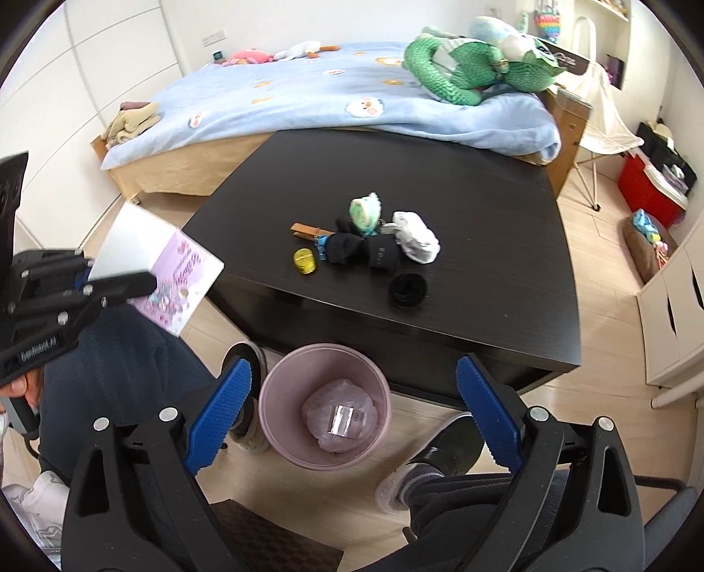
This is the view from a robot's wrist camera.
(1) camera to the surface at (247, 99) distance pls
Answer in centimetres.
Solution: 60.5 centimetres.
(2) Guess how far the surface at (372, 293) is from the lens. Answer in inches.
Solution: 11.1 inches.
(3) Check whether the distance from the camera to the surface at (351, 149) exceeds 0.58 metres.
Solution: No.
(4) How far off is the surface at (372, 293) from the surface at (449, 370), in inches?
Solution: 7.8 inches.
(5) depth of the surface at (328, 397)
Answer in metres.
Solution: 0.544 metres.
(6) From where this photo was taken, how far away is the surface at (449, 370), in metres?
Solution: 0.377 metres.
